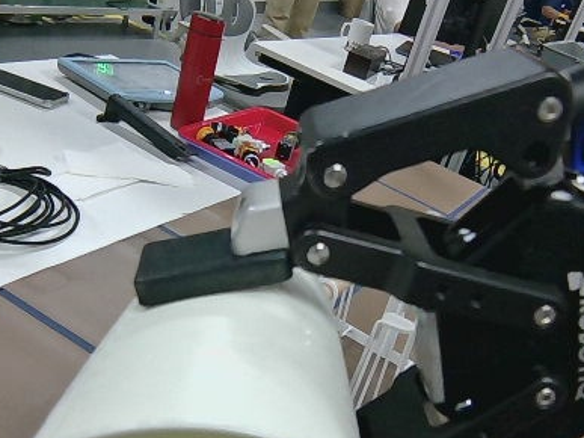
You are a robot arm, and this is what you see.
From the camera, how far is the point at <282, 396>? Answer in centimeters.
roughly 14 cm
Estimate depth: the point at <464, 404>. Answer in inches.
roughly 7 in
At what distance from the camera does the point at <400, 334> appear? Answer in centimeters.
roughly 72 cm
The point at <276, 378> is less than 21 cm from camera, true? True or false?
true
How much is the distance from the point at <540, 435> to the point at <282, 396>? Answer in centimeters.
roughly 8 cm
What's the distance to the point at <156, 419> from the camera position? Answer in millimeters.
roughly 133 mm
